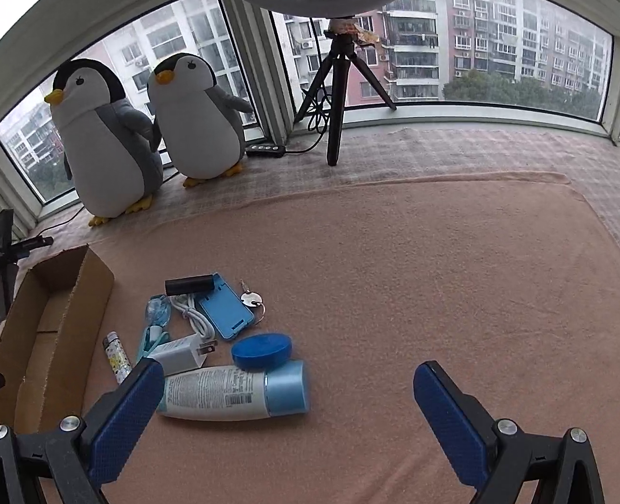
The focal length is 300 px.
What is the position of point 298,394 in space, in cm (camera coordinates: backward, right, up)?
(-19.5, -0.7, -10.2)

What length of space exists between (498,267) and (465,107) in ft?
1.321

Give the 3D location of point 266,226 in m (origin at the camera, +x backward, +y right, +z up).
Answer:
(-0.357, -0.053, 0.032)

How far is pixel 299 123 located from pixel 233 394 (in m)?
0.459

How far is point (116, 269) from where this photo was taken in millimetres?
356

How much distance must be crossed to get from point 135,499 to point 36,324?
0.321m

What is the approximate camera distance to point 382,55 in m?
0.437

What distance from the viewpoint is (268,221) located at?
1.190 ft

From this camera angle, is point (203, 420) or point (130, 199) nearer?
point (203, 420)

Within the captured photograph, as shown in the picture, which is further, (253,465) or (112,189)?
(112,189)

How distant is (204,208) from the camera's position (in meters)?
0.410

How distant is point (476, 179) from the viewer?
362 millimetres

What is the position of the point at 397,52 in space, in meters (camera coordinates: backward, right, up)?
(-0.434, 0.165, 0.364)

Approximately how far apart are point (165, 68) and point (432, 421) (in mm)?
465

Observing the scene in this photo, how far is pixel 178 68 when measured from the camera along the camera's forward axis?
325 mm

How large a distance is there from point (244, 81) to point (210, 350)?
0.436 m

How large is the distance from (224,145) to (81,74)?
28.0 centimetres

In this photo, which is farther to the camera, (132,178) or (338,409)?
(132,178)

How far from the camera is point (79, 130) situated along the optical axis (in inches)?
13.20

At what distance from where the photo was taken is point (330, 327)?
0.841 ft

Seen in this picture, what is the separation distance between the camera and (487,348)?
216 millimetres

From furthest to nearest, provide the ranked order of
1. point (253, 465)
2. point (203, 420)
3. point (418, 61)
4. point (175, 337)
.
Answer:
1. point (418, 61)
2. point (175, 337)
3. point (203, 420)
4. point (253, 465)

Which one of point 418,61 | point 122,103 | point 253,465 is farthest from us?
point 418,61
